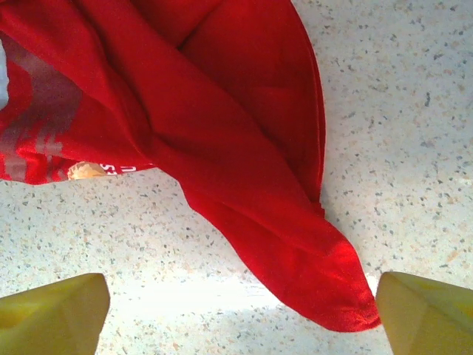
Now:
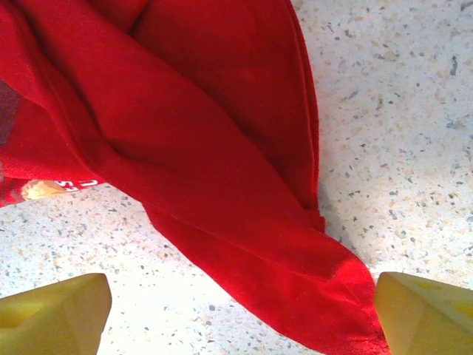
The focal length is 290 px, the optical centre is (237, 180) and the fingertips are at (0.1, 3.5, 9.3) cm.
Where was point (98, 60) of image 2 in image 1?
[154, 70]
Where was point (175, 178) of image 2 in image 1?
[210, 168]
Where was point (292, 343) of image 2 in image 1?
[289, 316]
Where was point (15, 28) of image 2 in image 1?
[89, 39]
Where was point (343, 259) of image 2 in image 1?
[337, 240]
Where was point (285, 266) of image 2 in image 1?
[292, 240]
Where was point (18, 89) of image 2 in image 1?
[84, 87]
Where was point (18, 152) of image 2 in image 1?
[76, 138]
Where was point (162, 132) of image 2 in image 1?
[202, 131]
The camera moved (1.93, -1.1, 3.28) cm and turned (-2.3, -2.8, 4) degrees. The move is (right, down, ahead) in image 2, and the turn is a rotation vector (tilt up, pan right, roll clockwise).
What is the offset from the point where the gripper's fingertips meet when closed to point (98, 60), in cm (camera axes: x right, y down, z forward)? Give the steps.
Same point in image 1: (154, 70)
Lens distortion: small
Corrected for the turn = (154, 70) rotated by (2.3, 2.8, -4) degrees = (160, 64)
Shift in x = 160 - 98 = 62 px
Pixels from centre = 160 - 237 = -77 px
Depth = (focal length × move right - pixels from centre × move ahead) / shift = (290 × 1.93 - (-77) × 3.28) / 62 = (559.7 - (-252.56)) / 62 = 812.26 / 62 = 13.1 cm
Right of the camera = (x - centre x) × depth / focal length = (98 - 237) × 13.1 / 290 = -6.3 cm
Down from the camera = (y - centre y) × depth / focal length = (60 - 180) × 13.1 / 290 = -5.4 cm
Offset = (right, down, depth) - fingertips = (-6.3, -5.4, 13.1) - (0.1, 3.5, 9.3) = (-6.4, -8.9, 3.8) cm
Is that point where the fingertips would close? no
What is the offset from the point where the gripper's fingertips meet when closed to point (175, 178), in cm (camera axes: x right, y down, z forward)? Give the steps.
Same point in image 1: (210, 168)
Lens distortion: small
Corrected for the turn = (210, 168) rotated by (2.3, 2.8, -4) degrees = (223, 158)
Shift in x = 223 - 175 = 48 px
Pixels from centre = 223 - 237 = -14 px
Depth = (focal length × move right - pixels from centre × move ahead) / shift = (290 × 1.93 - (-14) × 3.28) / 48 = (559.7 - (-45.92)) / 48 = 605.62 / 48 = 12.6 cm
Right of the camera = (x - centre x) × depth / focal length = (175 - 237) × 12.6 / 290 = -2.7 cm
Down from the camera = (y - centre y) × depth / focal length = (178 - 180) × 12.6 / 290 = -0.1 cm
Offset = (right, down, depth) - fingertips = (-2.7, -0.1, 12.6) - (0.1, 3.5, 9.3) = (-2.8, -3.6, 3.3) cm
Is that point where the fingertips would close? no
